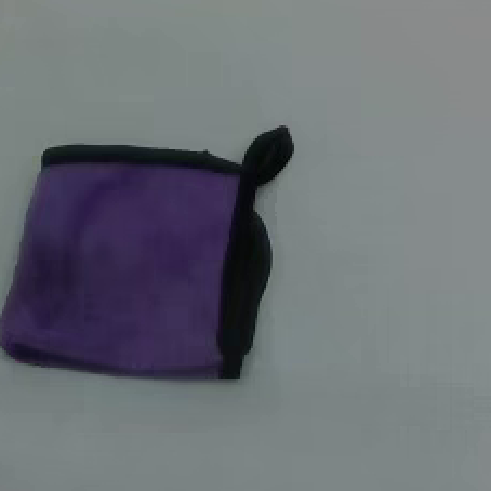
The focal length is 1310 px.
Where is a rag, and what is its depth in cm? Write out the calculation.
Position in the image: (137, 260)
Opposite edges: (24, 220), (269, 267)
Span in pixels = sqrt((269 - 24)^2 + (267 - 220)^2) = 249 px
Physical span ≈ 11.5 cm
Depth = focal length * physical span / span in pixels = 1310 * 11.5 / 249 = 60.5 cm
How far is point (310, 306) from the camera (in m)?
0.583
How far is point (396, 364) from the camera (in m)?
0.564
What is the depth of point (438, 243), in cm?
59.6
